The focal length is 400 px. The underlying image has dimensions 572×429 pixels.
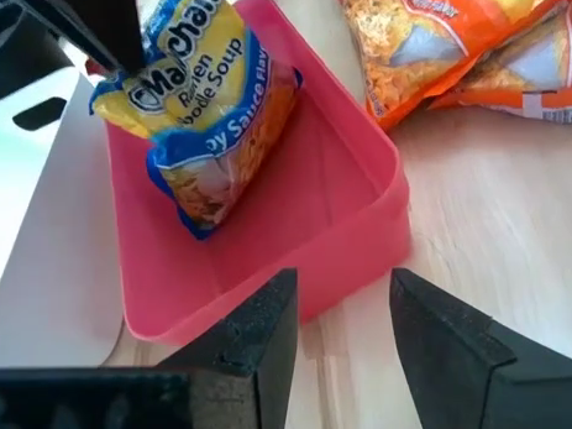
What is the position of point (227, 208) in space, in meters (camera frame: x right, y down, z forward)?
(-0.034, -0.004, 0.236)

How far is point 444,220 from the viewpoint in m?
0.192

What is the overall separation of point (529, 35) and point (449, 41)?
0.037m

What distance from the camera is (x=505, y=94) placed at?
191 mm

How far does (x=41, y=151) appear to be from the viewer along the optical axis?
13.56 inches

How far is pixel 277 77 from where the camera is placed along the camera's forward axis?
9.05 inches

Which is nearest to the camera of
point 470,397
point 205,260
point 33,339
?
point 470,397

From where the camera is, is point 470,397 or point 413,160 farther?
point 413,160

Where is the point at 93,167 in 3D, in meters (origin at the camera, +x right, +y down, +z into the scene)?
(-0.122, -0.030, 0.261)

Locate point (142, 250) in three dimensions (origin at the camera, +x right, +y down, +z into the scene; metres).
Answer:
(-0.068, 0.017, 0.195)

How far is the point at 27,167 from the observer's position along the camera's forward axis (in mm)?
345

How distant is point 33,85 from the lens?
302 millimetres

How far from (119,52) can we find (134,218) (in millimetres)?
79

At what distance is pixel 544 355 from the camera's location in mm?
59

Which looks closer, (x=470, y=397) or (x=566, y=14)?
(x=470, y=397)

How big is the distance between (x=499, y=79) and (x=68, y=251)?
0.245m

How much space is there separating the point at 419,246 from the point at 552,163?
7.4 centimetres

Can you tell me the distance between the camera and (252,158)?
0.231 meters

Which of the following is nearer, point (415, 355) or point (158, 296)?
point (415, 355)

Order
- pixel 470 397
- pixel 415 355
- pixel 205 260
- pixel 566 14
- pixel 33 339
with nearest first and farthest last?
1. pixel 470 397
2. pixel 415 355
3. pixel 566 14
4. pixel 33 339
5. pixel 205 260

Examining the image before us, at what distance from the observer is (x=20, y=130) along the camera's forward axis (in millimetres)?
332

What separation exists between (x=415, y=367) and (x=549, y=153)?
0.154 m

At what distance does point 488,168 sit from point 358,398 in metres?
0.126
